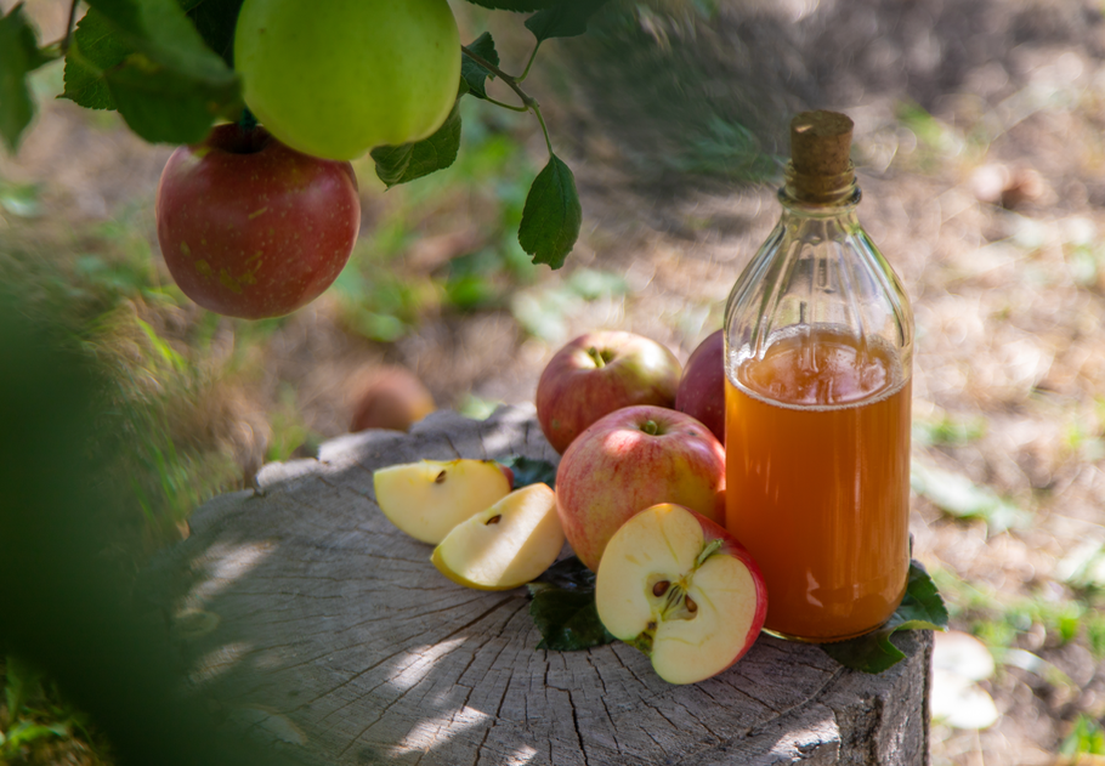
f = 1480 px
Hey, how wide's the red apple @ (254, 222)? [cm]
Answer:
Roughly 6.3 cm.
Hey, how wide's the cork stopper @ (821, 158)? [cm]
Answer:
Roughly 2.2 cm.
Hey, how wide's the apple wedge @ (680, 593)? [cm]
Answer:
Roughly 6.3 cm.
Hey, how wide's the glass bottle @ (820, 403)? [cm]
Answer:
Roughly 7.4 cm.
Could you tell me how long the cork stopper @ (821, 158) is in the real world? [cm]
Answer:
Roughly 3.6 cm.
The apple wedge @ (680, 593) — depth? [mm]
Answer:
Roughly 614 mm.
